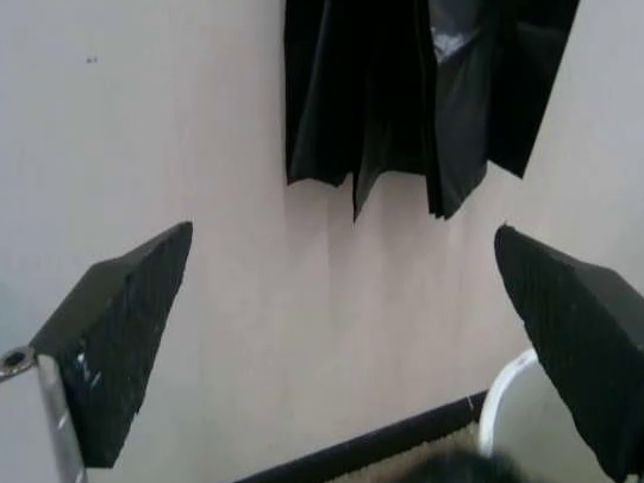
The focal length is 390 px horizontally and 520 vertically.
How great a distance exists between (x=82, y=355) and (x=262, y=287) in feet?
1.237

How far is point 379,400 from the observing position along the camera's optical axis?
0.612 metres

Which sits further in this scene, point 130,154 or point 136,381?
point 130,154

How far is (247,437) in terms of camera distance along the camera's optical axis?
1.747 feet

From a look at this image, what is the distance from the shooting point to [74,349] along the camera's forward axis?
7.2 centimetres

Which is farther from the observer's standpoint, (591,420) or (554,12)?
(554,12)

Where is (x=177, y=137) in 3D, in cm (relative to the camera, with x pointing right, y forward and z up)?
(-13.2, 34.9, 7.1)

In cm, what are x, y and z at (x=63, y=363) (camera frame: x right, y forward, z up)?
(-4.8, 7.0, -1.7)

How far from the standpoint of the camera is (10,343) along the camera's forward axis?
365mm

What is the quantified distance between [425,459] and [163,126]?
58.1 cm

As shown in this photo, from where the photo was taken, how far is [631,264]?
73.1cm

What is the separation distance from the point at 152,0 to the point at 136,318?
0.277 metres

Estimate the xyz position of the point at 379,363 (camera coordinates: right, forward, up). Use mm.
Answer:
(85, 578, -137)

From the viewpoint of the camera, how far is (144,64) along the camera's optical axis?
1.038 ft

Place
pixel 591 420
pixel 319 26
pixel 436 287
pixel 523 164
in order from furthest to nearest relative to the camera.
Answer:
pixel 436 287 > pixel 523 164 > pixel 319 26 > pixel 591 420

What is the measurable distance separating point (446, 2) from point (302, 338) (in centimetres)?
32.9

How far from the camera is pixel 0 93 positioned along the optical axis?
287 mm

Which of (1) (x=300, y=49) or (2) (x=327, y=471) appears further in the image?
(2) (x=327, y=471)

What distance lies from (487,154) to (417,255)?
0.452ft

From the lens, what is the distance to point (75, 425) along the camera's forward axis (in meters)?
0.074

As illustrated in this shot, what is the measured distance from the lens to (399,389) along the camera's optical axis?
62.1cm

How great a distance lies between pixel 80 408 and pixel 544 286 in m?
0.110

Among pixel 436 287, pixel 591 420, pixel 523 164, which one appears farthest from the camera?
pixel 436 287
